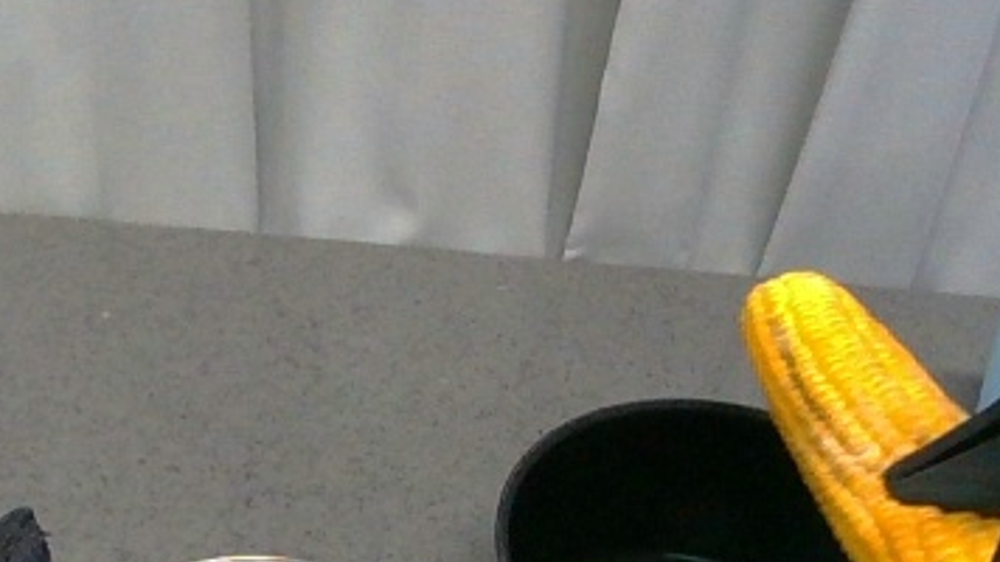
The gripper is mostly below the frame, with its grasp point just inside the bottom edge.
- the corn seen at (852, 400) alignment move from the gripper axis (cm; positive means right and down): (12, 11)
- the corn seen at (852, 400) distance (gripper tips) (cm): 26
